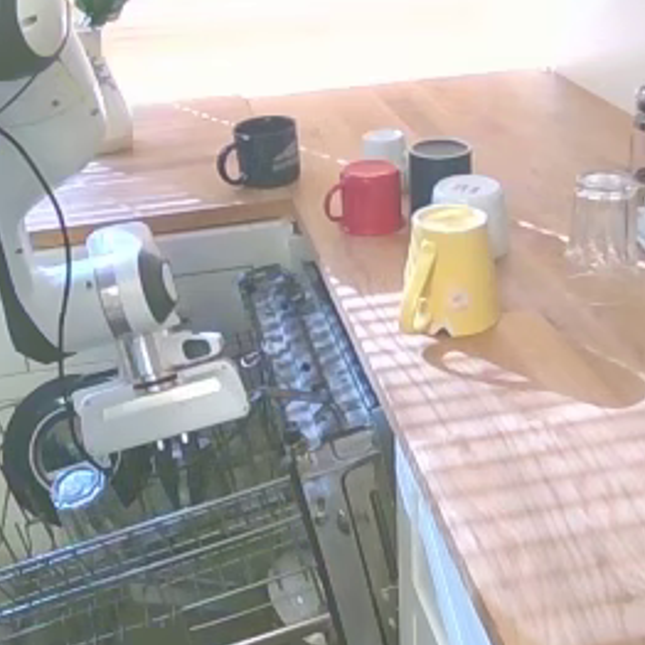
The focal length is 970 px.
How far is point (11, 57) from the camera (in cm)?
70.8
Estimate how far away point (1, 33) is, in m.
0.694
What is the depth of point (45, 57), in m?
0.727
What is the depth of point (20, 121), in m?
0.855
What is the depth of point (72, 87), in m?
0.855
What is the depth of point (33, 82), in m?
0.832
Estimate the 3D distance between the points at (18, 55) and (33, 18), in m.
0.029
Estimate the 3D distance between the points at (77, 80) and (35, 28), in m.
0.151
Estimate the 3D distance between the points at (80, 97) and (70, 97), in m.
0.011
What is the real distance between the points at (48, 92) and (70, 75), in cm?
2.5
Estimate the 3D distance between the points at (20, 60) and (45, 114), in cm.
14.5
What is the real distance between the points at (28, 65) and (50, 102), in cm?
13.1
